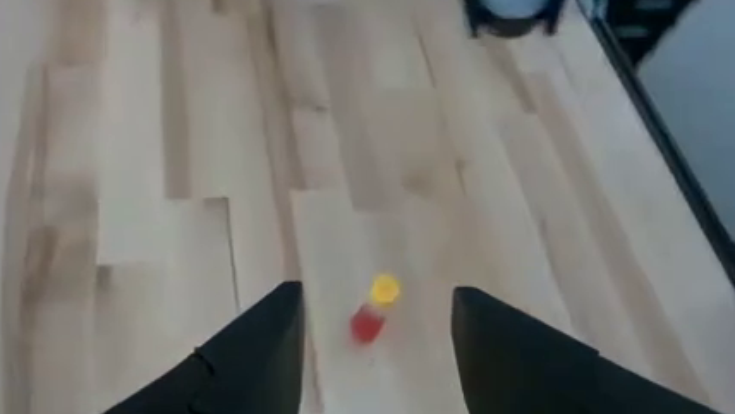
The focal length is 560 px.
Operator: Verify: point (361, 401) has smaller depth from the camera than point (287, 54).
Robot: yes
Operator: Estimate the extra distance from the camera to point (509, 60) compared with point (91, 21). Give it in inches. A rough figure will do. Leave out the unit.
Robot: 3
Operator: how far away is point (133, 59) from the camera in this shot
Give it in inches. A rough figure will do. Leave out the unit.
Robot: 17
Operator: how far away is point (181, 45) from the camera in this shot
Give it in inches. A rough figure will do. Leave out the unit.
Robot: 18
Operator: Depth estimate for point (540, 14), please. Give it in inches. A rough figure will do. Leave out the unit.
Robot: 11
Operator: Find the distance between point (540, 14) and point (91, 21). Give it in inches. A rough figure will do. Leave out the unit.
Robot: 14
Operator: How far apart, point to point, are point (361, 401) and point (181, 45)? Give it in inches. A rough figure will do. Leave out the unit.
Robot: 12
